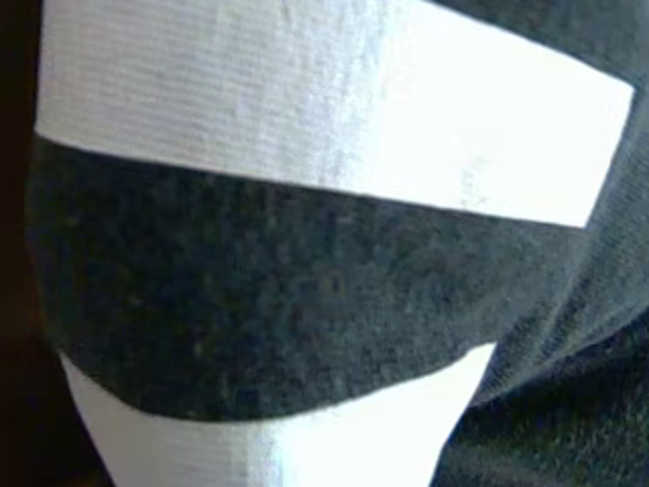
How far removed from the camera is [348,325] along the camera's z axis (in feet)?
0.19

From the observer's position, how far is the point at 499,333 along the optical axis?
7.0 centimetres

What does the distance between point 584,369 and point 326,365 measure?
0.197 feet

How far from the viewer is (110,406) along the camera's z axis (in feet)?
0.20

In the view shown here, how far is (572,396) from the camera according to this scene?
103 millimetres

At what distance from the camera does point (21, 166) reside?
0.242ft

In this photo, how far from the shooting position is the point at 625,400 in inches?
4.11

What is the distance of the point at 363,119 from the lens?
56 mm

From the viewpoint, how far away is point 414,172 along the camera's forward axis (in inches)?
2.28

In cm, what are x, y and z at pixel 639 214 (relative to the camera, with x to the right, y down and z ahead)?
(3.9, -0.4, 8.4)

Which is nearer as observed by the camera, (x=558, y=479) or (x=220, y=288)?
(x=220, y=288)

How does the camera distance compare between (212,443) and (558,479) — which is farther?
(558,479)

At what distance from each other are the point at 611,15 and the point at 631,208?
0.03 m

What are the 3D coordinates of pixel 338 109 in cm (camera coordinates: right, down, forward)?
(0.1, -1.1, 5.5)

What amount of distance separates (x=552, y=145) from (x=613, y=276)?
31 mm

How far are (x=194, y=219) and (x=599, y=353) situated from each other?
7.5 cm

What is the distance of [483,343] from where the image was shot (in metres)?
0.07

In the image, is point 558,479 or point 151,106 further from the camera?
point 558,479

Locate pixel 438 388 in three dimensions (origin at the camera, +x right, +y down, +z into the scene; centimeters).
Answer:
(1.1, 1.4, 6.7)

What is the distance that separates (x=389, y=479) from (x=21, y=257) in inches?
1.90
